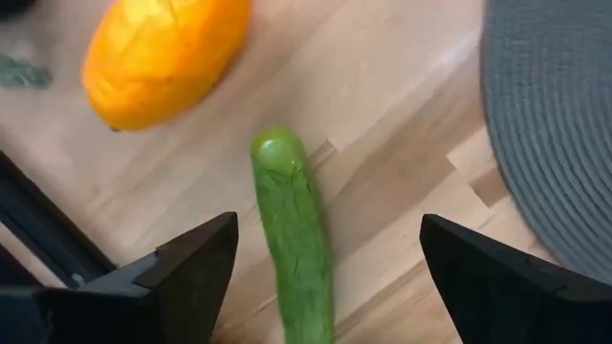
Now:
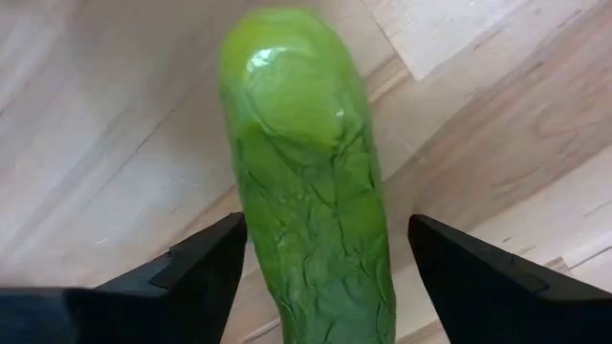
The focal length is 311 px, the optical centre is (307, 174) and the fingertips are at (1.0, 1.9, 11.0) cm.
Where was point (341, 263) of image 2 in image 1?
[298, 226]
